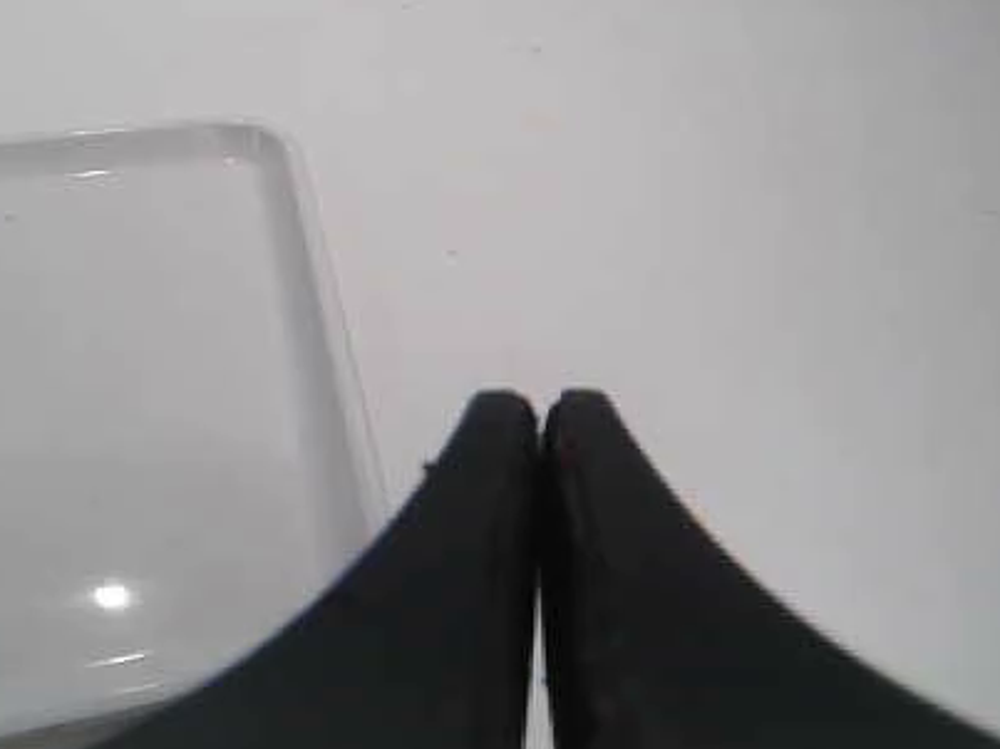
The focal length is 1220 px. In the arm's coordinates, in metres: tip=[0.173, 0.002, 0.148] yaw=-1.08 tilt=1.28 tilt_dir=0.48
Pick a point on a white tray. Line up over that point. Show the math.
White tray: pixel (50, 455)
Where the gripper would land: below the image
Offset right in the image ≈ -0.126 m
Offset up in the image ≈ 0.164 m
Image right, in the arm's axes = (cos(yaw), sin(yaw)) = (cos(-1.08), sin(-1.08)) = (0.471, -0.882)
Image up, in the arm's axes = (-sin(yaw), cos(yaw)) = (0.882, 0.471)
Move = offset right * image right + offset up * image up = -0.126 * (0.471, -0.882) + 0.164 * (0.882, 0.471) = (0.085, 0.188) m
Target = tip + move = (0.173, 0.002) + (0.085, 0.188) = (0.258, 0.190) m
Distance to move = sqrt(0.085^2 + 0.188^2) = 0.206 m
Lined up already (within 0.02 m)? 0.206 >= 0.02, so no
